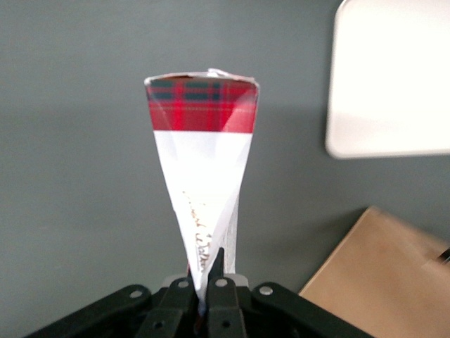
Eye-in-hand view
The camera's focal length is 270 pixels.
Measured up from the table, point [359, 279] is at 4 inches.
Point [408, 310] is 8 inches above the table.
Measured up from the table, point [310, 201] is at 0 inches.
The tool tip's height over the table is 14 inches.
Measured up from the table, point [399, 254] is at 5 inches.
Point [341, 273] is 3 inches above the table.
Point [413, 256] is 6 inches above the table.
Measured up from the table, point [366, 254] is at 3 inches.
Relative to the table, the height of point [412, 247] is 5 inches.
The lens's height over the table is 20 inches.
